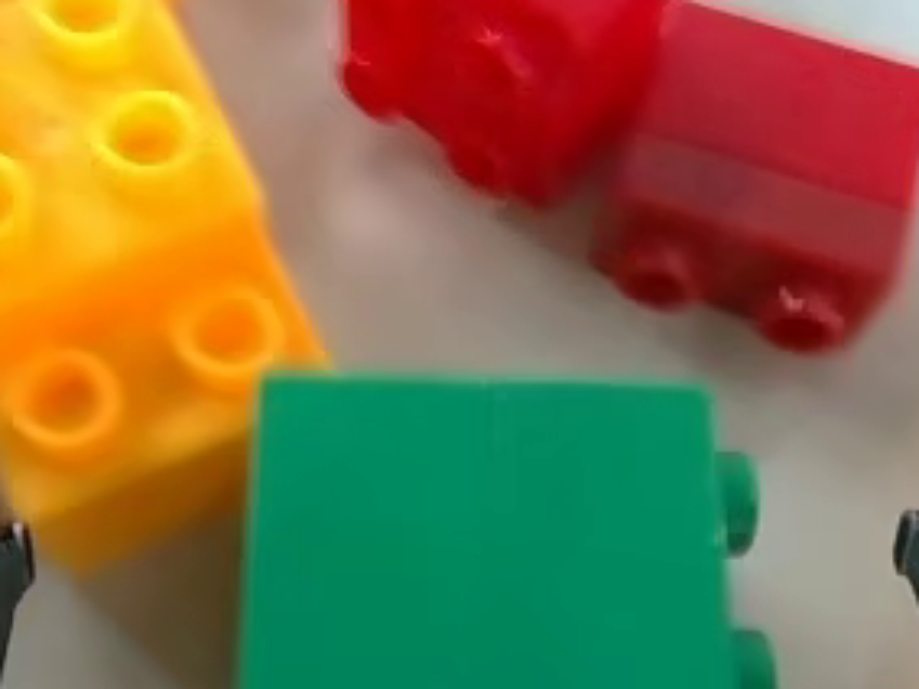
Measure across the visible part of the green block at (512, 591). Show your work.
Actual size ≈ 3.8 cm
Edges: (244, 584), (724, 598)
Size in pixels = √((724 - 244)² + (598 - 584)²) = 480 px
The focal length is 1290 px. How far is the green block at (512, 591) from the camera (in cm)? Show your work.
Distance = focal length × actual size / size in pixels = 1290 × 3.8 / 480 = 10.2 cm
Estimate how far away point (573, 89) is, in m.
0.125
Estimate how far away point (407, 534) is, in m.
0.102
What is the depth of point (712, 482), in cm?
10.5
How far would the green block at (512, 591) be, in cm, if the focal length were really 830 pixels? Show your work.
Distance = focal length × actual size / size in pixels = 830 × 3.8 / 480 = 6.6 cm
